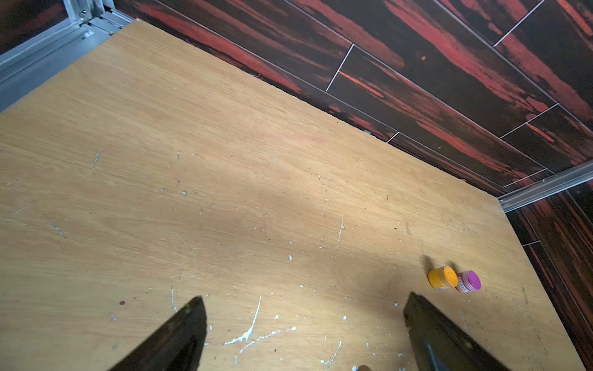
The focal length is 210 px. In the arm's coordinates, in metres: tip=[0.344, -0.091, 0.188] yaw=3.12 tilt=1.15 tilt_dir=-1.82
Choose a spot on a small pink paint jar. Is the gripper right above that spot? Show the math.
Small pink paint jar: pixel (468, 285)
Going straight down, the gripper lands at: (230, 330)
Offset right in the picture ≈ 0.410 m
Offset up in the picture ≈ 0.076 m
Picture right, in the arm's axes = (cos(yaw), sin(yaw)) = (cos(3.12), sin(3.12)) = (-1.000, 0.022)
Picture up, in the arm's axes = (-sin(yaw), cos(yaw)) = (-0.022, -1.000)
Move = offset right × picture right + offset up × picture up = 0.410 × (-1.000, 0.022) + 0.076 × (-0.022, -1.000) = (-0.412, -0.067) m
Target = tip + move = (0.344, -0.091) + (-0.412, -0.067) = (-0.068, -0.158) m
Length of the move = √((-0.412)² + (-0.067)²) = 0.417 m
Lined up (within 0.02 m)? 0.417 ≥ 0.02, so no
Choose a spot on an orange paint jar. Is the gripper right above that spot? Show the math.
Orange paint jar: pixel (443, 280)
Going straight down, the gripper lands at: (230, 330)
Offset right in the picture ≈ 0.341 m
Offset up in the picture ≈ 0.077 m
Picture right, in the arm's axes = (cos(yaw), sin(yaw)) = (cos(3.12), sin(3.12)) = (-1.000, 0.022)
Picture up, in the arm's axes = (-sin(yaw), cos(yaw)) = (-0.022, -1.000)
Move = offset right × picture right + offset up × picture up = 0.341 × (-1.000, 0.022) + 0.077 × (-0.022, -1.000) = (-0.343, -0.069) m
Target = tip + move = (0.344, -0.091) + (-0.343, -0.069) = (0.001, -0.160) m
Length of the move = √((-0.343)² + (-0.069)²) = 0.350 m
Lined up (within 0.02 m)? 0.350 ≥ 0.02, so no
